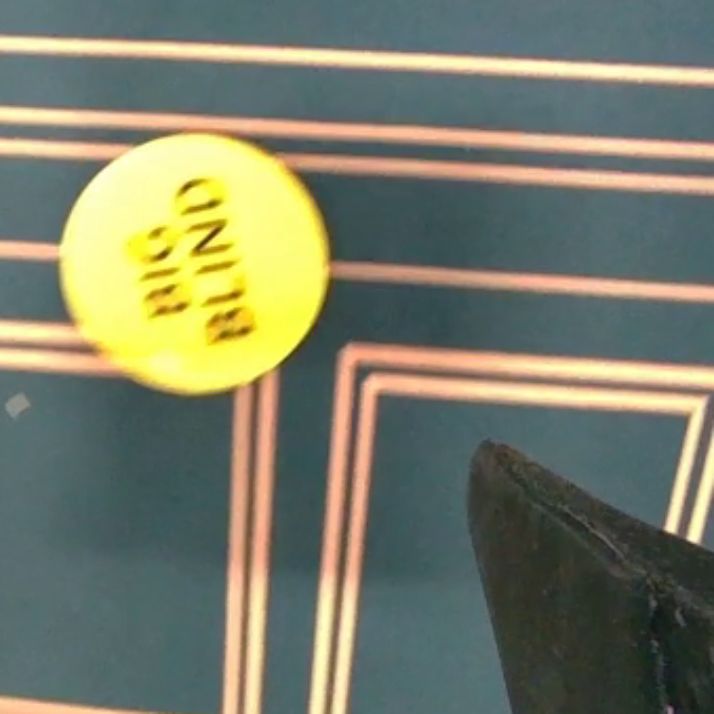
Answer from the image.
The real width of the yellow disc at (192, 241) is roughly 5cm.
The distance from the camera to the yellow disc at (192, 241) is 18cm.
